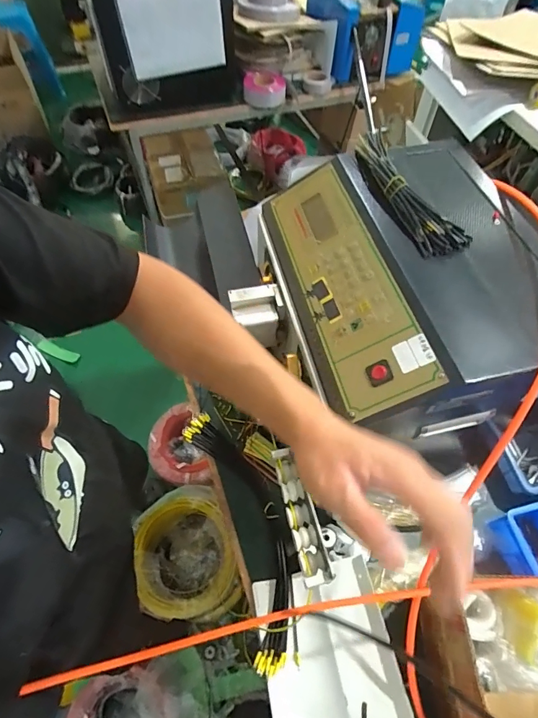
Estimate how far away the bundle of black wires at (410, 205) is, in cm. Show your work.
Endpoints: (358, 141), (457, 252)
True span ≈ 21.9 cm
Span in pixels = √((457 - 358)² + (252 - 141)²) = 149 px
Focal length ≈ 410 px
Depth = focal length · true span / span in pixels = 410 · 21.9 / 149 = 60.3 cm
